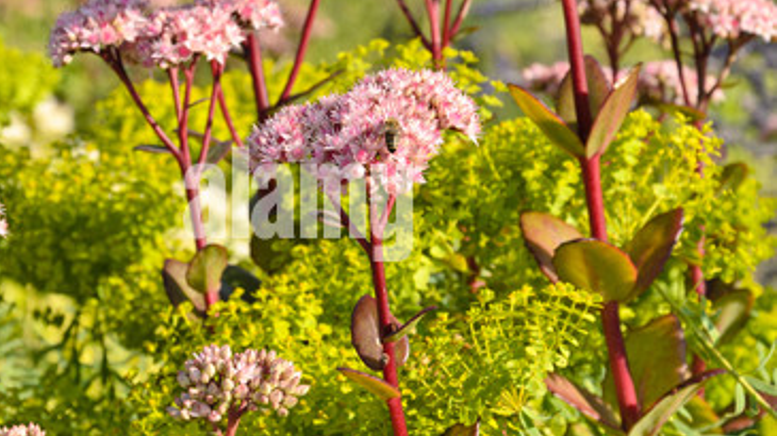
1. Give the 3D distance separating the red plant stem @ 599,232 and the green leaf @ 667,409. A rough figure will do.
84 millimeters
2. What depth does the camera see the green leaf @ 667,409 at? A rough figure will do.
732 millimeters
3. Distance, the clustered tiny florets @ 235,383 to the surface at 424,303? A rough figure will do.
206 millimeters
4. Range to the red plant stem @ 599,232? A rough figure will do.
743 millimeters
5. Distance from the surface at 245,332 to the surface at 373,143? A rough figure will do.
170 millimeters
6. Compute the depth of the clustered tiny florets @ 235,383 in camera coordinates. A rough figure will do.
662 millimeters
